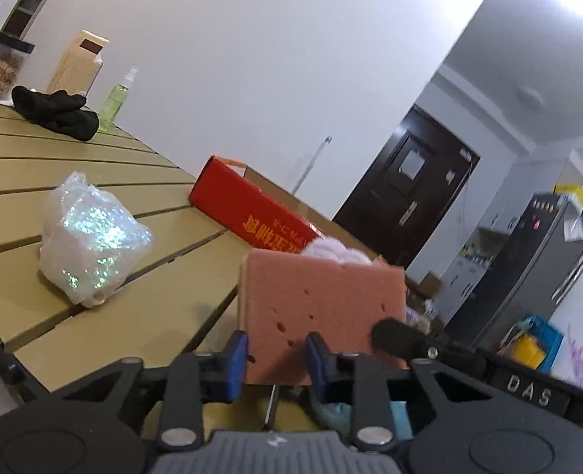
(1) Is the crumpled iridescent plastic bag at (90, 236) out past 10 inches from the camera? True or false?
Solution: False
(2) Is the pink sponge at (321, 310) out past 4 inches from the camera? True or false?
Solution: True
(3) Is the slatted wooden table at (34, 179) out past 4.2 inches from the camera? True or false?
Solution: True
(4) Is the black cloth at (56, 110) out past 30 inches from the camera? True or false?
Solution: False
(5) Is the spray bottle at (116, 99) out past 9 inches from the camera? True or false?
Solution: True
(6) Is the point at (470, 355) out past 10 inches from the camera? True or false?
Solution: False
